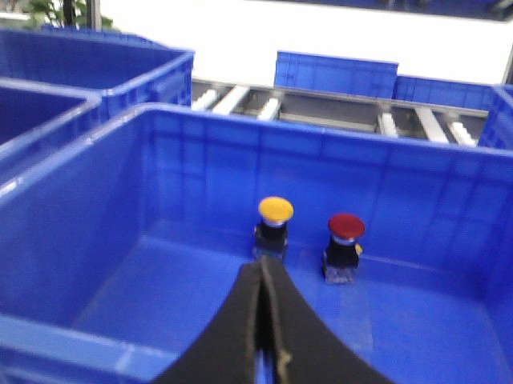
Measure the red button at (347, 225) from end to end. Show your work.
True span: about 3.8 cm
Opposite edges: (328, 221), (364, 230)
Span in the image = sqrt((364 - 328)^2 + (230 - 221)^2) = 37 px
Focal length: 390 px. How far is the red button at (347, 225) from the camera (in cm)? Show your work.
Distance from the camera = focal length * true span / span in the image = 390 * 3.8 / 37 = 40.1 cm
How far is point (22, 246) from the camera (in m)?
0.29
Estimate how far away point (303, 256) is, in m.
0.48
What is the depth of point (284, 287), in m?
0.10
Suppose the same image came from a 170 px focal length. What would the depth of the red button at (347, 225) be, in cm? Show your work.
Distance from the camera = focal length * true span / span in the image = 170 * 3.8 / 37 = 17.5 cm
